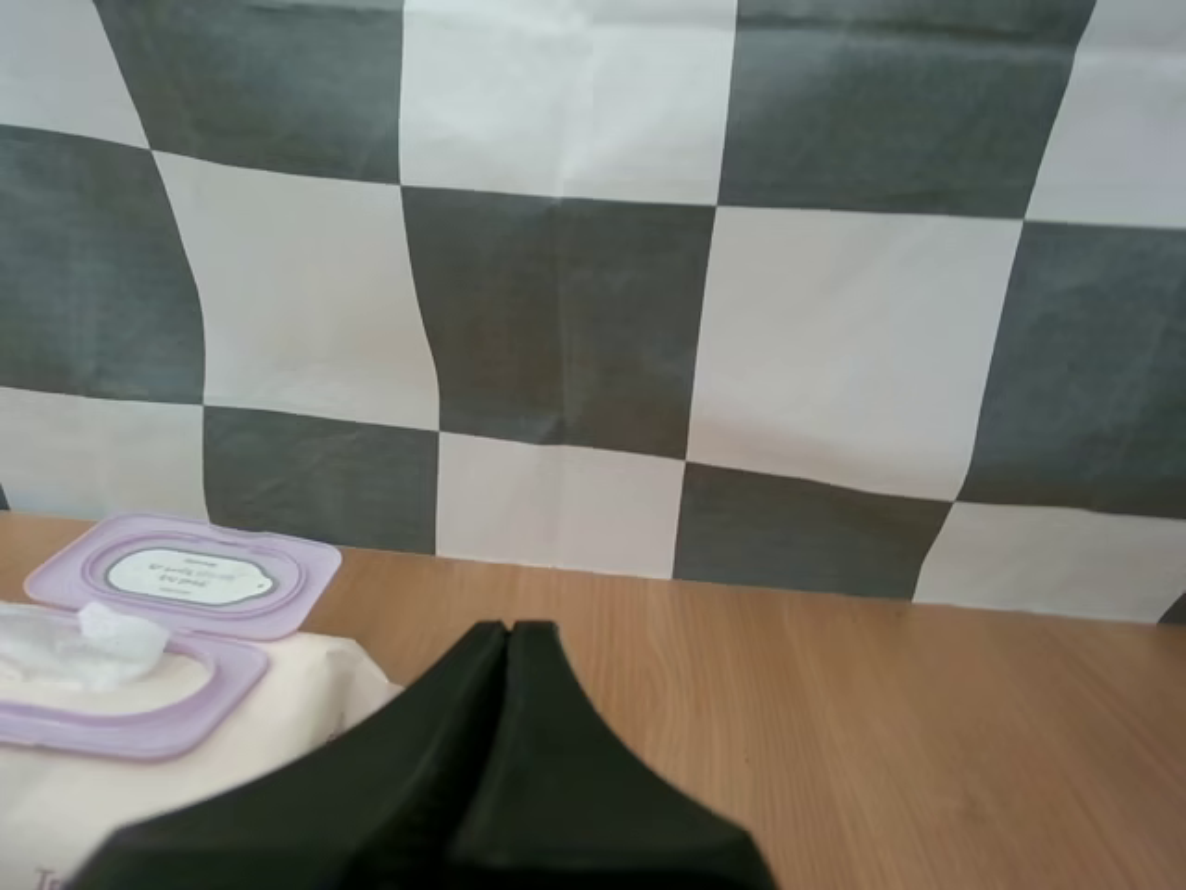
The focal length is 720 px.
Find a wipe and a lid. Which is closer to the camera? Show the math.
Wipe: at (97, 653), depth ~ 24.3 cm
Lid: at (191, 575), depth ~ 30.6 cm
Depths: 24.3 < 30.6
Closer to the camera: wipe
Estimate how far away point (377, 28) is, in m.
0.344
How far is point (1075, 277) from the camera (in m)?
0.366
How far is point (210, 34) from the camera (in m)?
0.356
